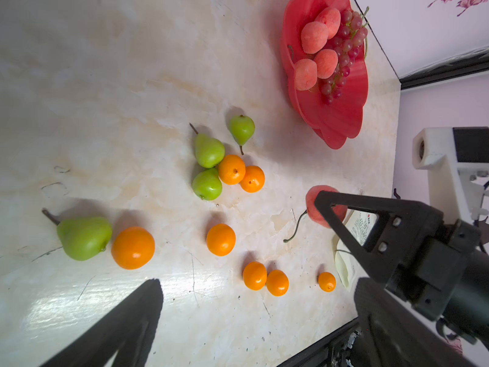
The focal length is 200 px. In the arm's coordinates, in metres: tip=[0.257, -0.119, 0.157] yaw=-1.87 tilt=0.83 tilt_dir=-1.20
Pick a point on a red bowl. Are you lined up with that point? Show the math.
Red bowl: at (334, 120)
Where the gripper would land, going straight down: (157, 230)
Error right in the picture ≈ 0.307 m
Error up in the picture ≈ 0.149 m
Picture right, in the arm's axes = (cos(yaw), sin(yaw)) = (cos(-1.87), sin(-1.87)) = (-0.295, -0.956)
Picture up, in the arm's axes = (-sin(yaw), cos(yaw)) = (0.956, -0.295)
Move = error right × picture right + error up × picture up = 0.307 × (-0.295, -0.956) + 0.149 × (0.956, -0.295) = (0.052, -0.337) m
Target = tip + move = (0.257, -0.119) + (0.052, -0.337) = (0.309, -0.456) m
Length of the move = √(0.052² + (-0.337)²) = 0.341 m
Lined up (within 0.02 m)? 0.341 ≥ 0.02, so no
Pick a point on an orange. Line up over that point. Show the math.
Orange: at (134, 246)
Where the gripper would land, going straight down: (157, 230)
Error right in the picture ≈ -0.025 m
Error up in the picture ≈ -0.003 m
Picture right, in the arm's axes = (cos(yaw), sin(yaw)) = (cos(-1.87), sin(-1.87)) = (-0.295, -0.956)
Picture up, in the arm's axes = (-sin(yaw), cos(yaw)) = (0.956, -0.295)
Move = error right × picture right + error up × picture up = -0.025 × (-0.295, -0.956) + (-0.003) × (0.956, -0.295) = (0.005, 0.025) m
Target = tip + move = (0.257, -0.119) + (0.005, 0.025) = (0.262, -0.094) m
Length of the move = √(0.005² + 0.025²) = 0.025 m
Lined up before the move (within 0.02 m)? 0.025 ≥ 0.02, so no
